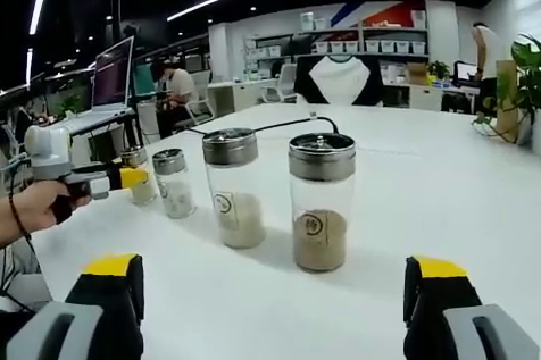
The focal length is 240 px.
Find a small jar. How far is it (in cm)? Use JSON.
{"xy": [319, 157], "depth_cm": 16.7}
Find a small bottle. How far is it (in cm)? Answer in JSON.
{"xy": [168, 162], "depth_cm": 28.3}
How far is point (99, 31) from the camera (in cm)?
368.8
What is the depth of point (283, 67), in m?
3.176
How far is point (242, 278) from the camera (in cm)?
20.3
